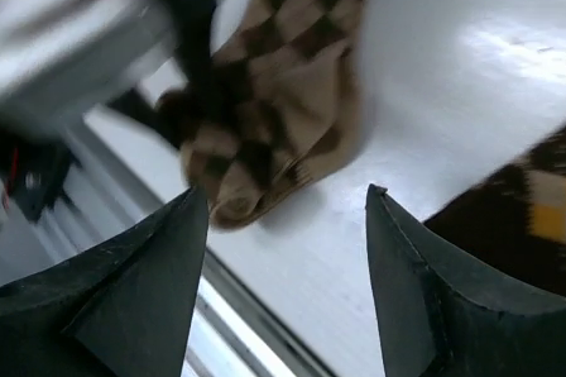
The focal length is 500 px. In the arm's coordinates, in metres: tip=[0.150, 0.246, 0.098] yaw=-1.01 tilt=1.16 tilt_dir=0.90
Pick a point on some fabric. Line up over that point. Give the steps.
Fabric: at (284, 70)
Going straight down, the gripper lands at: (417, 210)
Error right in the picture ~ -0.059 m
Error up in the picture ~ 0.070 m
Picture right, in the arm's axes = (cos(yaw), sin(yaw)) = (cos(-1.01), sin(-1.01)) = (0.532, -0.847)
Picture up, in the arm's axes = (-sin(yaw), cos(yaw)) = (0.847, 0.532)
Move = error right * picture right + error up * picture up = -0.059 * (0.532, -0.847) + 0.070 * (0.847, 0.532) = (0.028, 0.087) m
New position = tip + move = (0.150, 0.246) + (0.028, 0.087) = (0.178, 0.333) m
Length of the move = sqrt(0.028**2 + 0.087**2) = 0.091 m
Lined up to begin with (within 0.02 m)? 0.091 >= 0.02, so no
